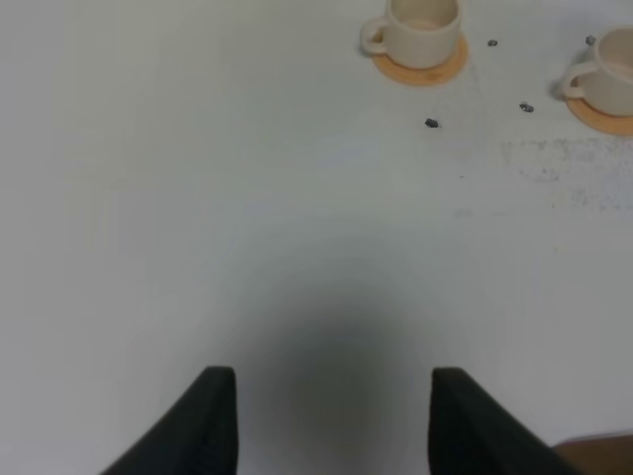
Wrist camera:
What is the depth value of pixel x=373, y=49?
The depth is 46.2 centimetres.
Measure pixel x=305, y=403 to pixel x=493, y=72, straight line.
Estimated: 29.0 centimetres.
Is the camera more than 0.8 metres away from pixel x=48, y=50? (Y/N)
N
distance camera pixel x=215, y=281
I'd estimate 37.3 centimetres.
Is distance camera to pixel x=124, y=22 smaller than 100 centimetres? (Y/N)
Y
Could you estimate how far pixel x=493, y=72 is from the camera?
Estimated at 46.3 centimetres.
